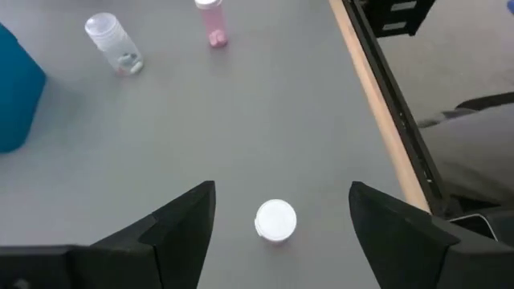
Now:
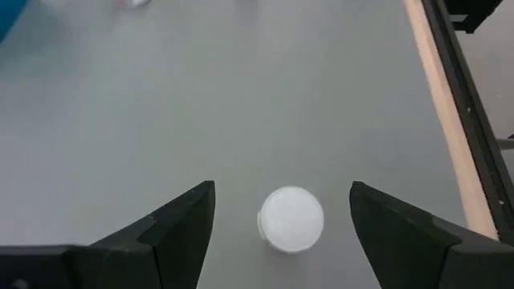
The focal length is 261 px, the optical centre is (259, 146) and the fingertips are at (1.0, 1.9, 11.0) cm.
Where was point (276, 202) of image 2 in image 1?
[265, 210]
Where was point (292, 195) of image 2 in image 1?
[275, 205]
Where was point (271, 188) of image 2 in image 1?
[258, 201]
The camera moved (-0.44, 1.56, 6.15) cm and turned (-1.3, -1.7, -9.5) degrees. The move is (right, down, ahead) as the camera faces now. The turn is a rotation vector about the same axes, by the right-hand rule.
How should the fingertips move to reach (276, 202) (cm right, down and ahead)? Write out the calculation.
In image 1: (265, 210)
Lens distortion: small
With the camera's turn undone = (265, 210) rotated by (1.3, 1.7, 9.5) degrees = (263, 205)
Parallax in x = 263 - 276 = -13 px
Pixels from centre = 263 - 259 = 4 px
Depth = (focal length * move right - pixels from centre * move ahead) / parallax = (261 * (-0.44) - 4 * 6.15) / (-13) = (-114.84 - 24.6) / (-13) = -139.44 / (-13) = 10.7 cm
Right of the camera = (x - centre x) * depth / focal length = (276 - 259) * 10.7 / 261 = 0.7 cm
Down from the camera = (y - centre y) * depth / focal length = (202 - 146) * 10.7 / 261 = 2.3 cm
Offset = (right, down, depth) - fingertips = (0.7, 2.3, 10.7) - (1.0, 1.9, 11.0) = (-0.3, 0.4, -0.3) cm
Between the fingers? yes
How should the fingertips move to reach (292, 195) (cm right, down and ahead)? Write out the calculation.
In image 1: (275, 205)
Lens distortion: small
With the camera's turn undone = (275, 205) rotated by (1.3, 1.7, 9.5) degrees = (273, 201)
Parallax in x = 273 - 292 = -19 px
Pixels from centre = 273 - 259 = 14 px
Depth = (focal length * move right - pixels from centre * move ahead) / parallax = (261 * (-0.44) - 14 * 6.15) / (-19) = (-114.84 - 86.1) / (-19) = -200.94 / (-19) = 10.6 cm
Right of the camera = (x - centre x) * depth / focal length = (292 - 259) * 10.6 / 261 = 1.3 cm
Down from the camera = (y - centre y) * depth / focal length = (195 - 146) * 10.6 / 261 = 2.0 cm
Offset = (right, down, depth) - fingertips = (1.3, 2.0, 10.6) - (1.0, 1.9, 11.0) = (0.3, 0.1, -0.4) cm
Between the fingers? yes
